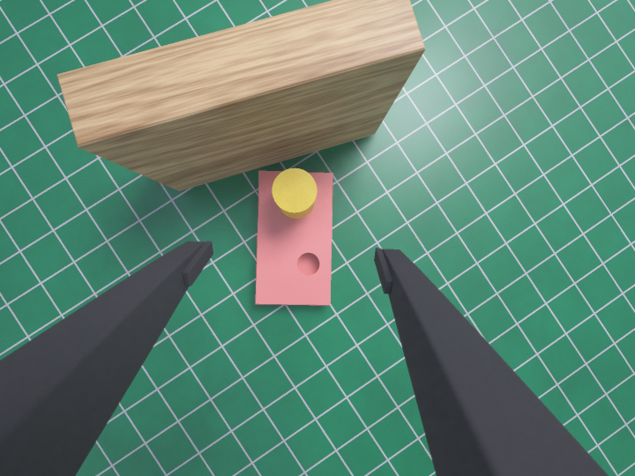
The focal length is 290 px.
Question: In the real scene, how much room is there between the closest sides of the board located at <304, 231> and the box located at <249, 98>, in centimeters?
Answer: 0.5 cm

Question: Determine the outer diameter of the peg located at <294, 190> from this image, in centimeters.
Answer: 2.8 cm

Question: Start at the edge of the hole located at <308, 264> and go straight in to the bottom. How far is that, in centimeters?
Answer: 1.0 cm

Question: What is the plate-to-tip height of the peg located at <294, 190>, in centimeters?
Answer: 3.8 cm

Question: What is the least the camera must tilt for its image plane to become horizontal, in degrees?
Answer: 3 degrees

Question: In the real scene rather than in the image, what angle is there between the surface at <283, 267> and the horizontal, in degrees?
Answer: 0 degrees

